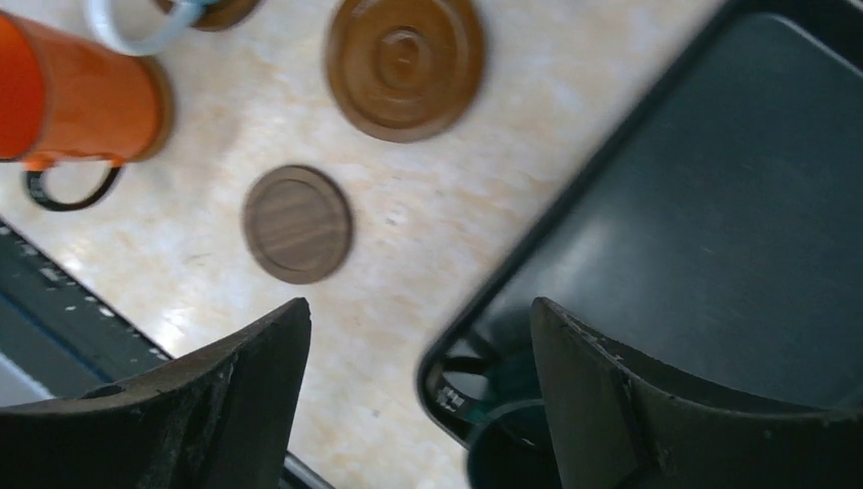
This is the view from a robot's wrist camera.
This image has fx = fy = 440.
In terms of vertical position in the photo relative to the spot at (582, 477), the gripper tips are further up.
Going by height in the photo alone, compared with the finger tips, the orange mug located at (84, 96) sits higher.
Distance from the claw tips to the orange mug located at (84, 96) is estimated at 0.277 metres.
